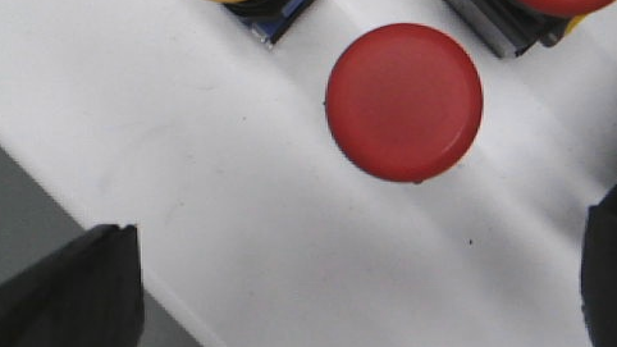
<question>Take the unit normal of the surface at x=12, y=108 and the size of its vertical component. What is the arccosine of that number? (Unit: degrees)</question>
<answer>0</answer>
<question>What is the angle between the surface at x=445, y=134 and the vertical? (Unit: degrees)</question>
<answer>88</answer>
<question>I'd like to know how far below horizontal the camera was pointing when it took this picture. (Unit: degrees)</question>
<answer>85</answer>
